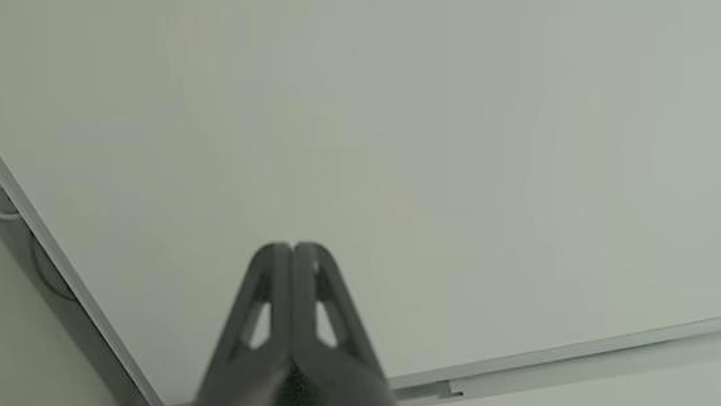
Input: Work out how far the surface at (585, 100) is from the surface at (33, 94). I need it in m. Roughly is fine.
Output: 0.57 meters
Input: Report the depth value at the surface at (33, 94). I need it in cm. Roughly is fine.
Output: 65 centimeters
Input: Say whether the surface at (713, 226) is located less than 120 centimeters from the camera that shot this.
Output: yes
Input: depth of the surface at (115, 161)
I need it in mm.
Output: 699 millimeters
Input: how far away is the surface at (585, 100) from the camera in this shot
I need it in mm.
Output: 678 millimeters
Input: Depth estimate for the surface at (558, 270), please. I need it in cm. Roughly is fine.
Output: 80 centimeters
